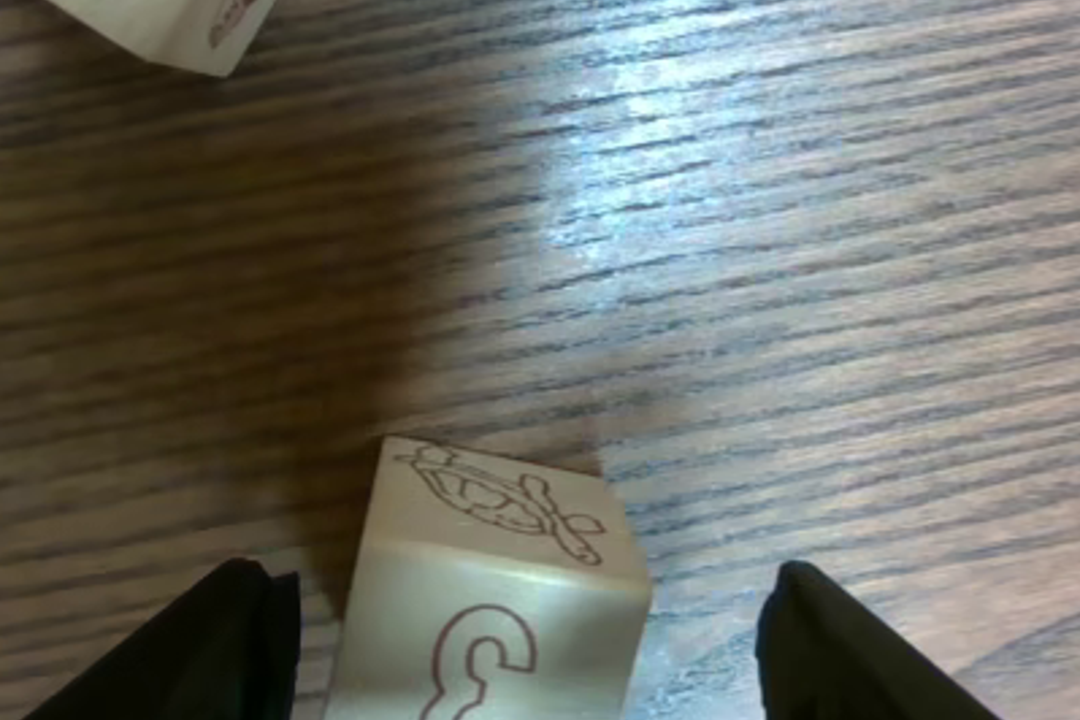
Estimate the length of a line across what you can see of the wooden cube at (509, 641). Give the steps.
Real size ~ 2.9 cm
Edges: (350, 608), (631, 667)
Size in the image = sqrt((631 - 350)**2 + (667 - 608)**2) = 287 px
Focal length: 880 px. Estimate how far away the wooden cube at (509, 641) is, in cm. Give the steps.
Depth = focal length * real size / size in the image = 880 * 2.9 / 287 = 8.9 cm
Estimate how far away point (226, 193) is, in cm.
10.9
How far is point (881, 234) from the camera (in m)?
0.11
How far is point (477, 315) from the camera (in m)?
0.11
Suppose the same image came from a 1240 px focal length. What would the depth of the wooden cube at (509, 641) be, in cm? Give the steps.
Depth = focal length * real size / size in the image = 1240 * 2.9 / 287 = 12.5 cm
